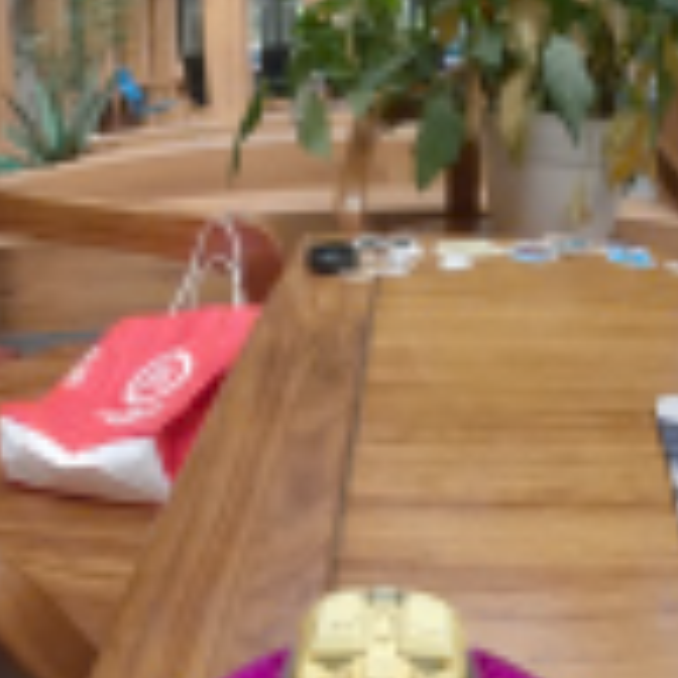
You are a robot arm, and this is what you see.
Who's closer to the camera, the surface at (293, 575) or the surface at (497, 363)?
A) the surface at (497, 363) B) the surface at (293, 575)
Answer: B) the surface at (293, 575)
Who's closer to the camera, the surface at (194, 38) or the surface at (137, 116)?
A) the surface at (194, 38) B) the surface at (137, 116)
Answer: B) the surface at (137, 116)
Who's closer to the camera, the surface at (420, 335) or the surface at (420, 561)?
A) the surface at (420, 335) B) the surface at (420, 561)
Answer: B) the surface at (420, 561)
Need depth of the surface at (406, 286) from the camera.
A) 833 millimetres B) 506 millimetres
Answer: B) 506 millimetres
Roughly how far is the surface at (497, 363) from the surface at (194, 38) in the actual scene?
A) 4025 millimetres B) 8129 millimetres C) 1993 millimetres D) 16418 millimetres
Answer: B) 8129 millimetres
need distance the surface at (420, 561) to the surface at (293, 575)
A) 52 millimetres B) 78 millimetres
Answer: A) 52 millimetres
